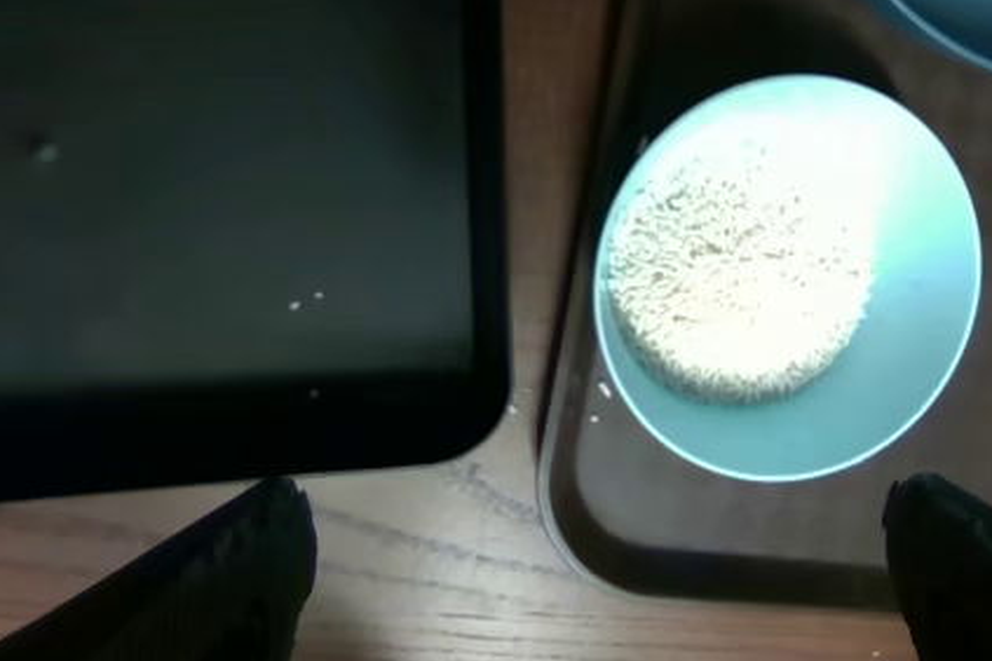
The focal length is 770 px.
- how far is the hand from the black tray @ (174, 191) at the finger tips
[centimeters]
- 20 cm.
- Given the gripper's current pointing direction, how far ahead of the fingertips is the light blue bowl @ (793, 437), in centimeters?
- The light blue bowl @ (793, 437) is 13 cm ahead.
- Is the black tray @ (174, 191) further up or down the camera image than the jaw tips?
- The black tray @ (174, 191) is further up in the camera image.
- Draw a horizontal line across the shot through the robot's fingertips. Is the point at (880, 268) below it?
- No.
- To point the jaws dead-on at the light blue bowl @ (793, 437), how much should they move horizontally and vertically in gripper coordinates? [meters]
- To center the light blue bowl @ (793, 437) on the tool axis, the gripper moves 0.07 m to the right and 0.09 m down.
